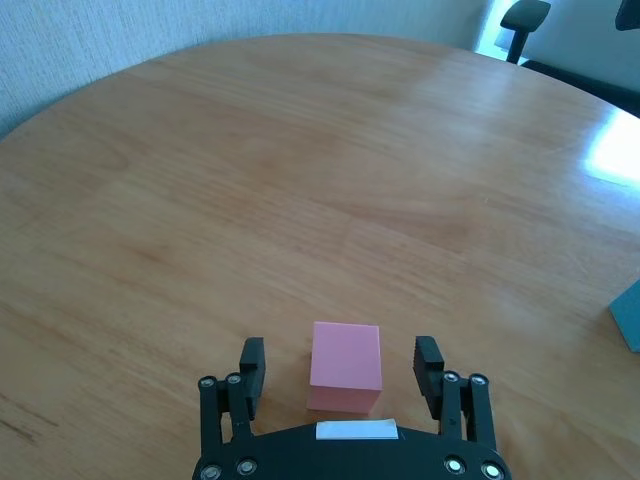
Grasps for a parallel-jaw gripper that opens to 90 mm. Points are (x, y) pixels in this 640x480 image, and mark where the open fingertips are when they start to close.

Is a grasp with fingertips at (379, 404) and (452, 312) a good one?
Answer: No

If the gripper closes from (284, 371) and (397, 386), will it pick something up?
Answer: Yes

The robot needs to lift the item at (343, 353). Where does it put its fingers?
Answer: [[286, 371], [395, 379]]

